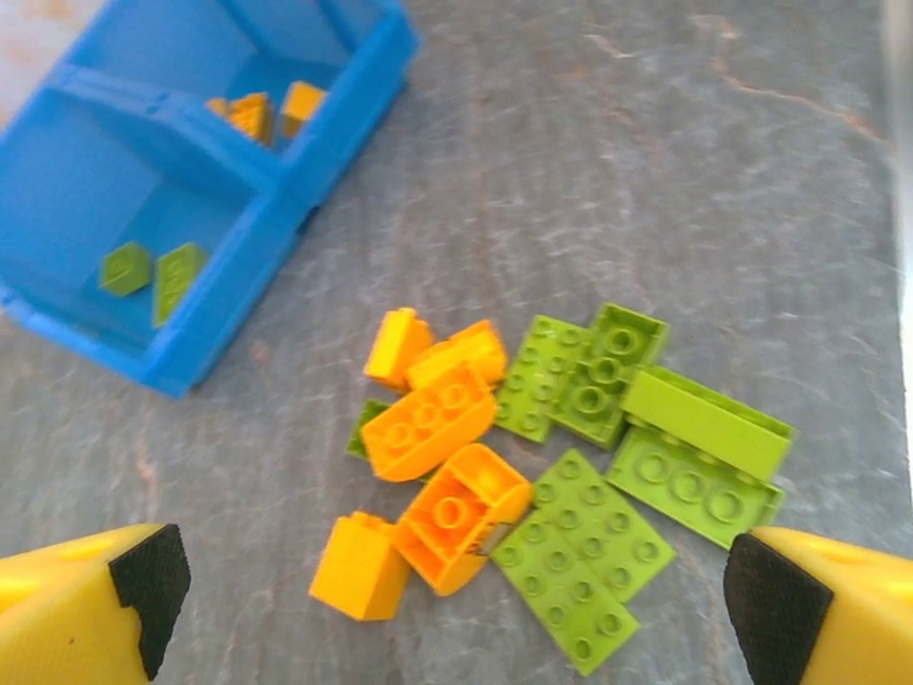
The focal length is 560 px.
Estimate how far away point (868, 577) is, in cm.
7.1
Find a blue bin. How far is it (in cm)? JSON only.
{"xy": [119, 156], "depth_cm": 48.2}
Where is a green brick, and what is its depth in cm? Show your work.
Position in the image: (609, 535)
Edges: (548, 471), (651, 580)
Apparent span = √((651 - 548)² + (580 - 471)²) = 150 px
Real span ≈ 6.3 cm
Depth = focal length × real span / apparent span = 560 × 6.3 / 150 = 23.5 cm
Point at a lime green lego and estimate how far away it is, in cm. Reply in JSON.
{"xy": [731, 431], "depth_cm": 22.2}
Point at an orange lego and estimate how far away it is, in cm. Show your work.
Position in the image: (474, 495)
Edges: (417, 572), (504, 462)
Apparent span = √((504 - 417)² + (572 - 462)²) = 140 px
Real span ≈ 6.3 cm
Depth = focal length × real span / apparent span = 560 × 6.3 / 140 = 25.2 cm
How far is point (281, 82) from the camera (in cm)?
50.3
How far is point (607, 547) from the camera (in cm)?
24.5
